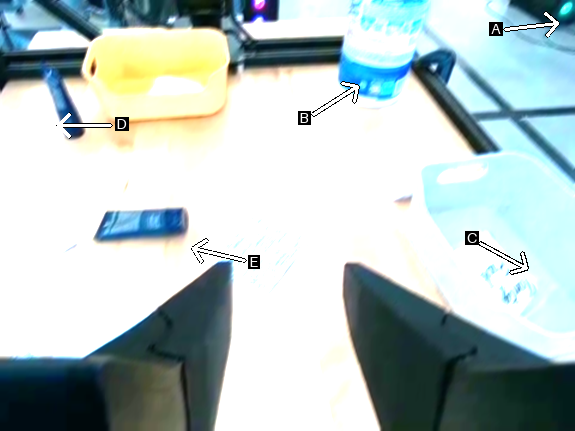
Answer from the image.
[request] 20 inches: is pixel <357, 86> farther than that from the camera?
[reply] Yep
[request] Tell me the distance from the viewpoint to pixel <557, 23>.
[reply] Around 122.9 inches
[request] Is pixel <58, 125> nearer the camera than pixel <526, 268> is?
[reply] Nope
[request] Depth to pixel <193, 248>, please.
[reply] Around 16.6 inches
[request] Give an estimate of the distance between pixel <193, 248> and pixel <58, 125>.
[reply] Around 12.6 inches
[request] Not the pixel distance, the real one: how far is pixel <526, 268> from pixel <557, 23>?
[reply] Around 140.9 inches
